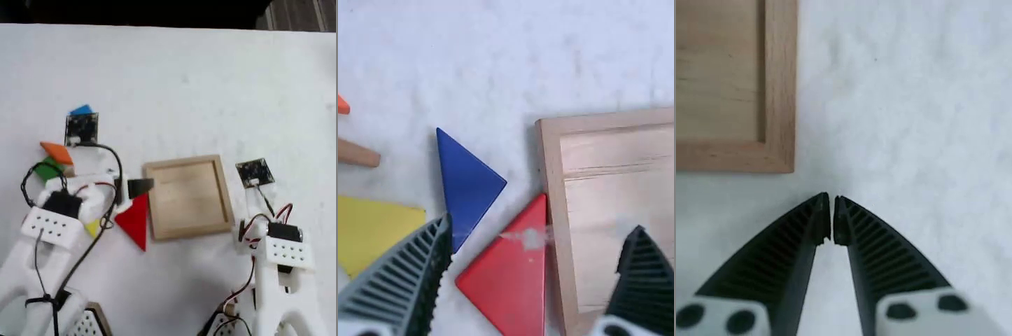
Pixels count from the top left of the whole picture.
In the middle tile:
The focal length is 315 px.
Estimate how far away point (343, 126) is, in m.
0.163
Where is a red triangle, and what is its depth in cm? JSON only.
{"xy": [509, 280], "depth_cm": 16.3}
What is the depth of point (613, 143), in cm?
18.3
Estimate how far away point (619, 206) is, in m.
0.181
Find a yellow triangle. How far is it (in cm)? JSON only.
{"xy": [358, 223], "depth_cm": 15.4}
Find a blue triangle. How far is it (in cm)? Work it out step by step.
Position in the image: (467, 183)
Edges: (444, 190), (506, 182)
Apparent size = √((506 - 444)² + (190 - 182)²) = 63 px
Real size ≈ 3.3 cm
Depth = focal length × real size / apparent size = 315 × 3.3 / 63 = 16.5 cm
